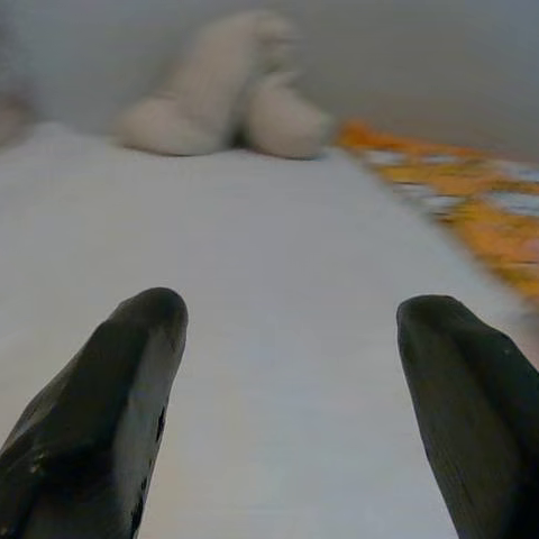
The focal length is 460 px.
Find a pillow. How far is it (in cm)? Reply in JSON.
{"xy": [285, 126], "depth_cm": 98.7}
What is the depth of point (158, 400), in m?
0.08
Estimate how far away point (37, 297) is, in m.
0.43
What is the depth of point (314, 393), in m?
0.34
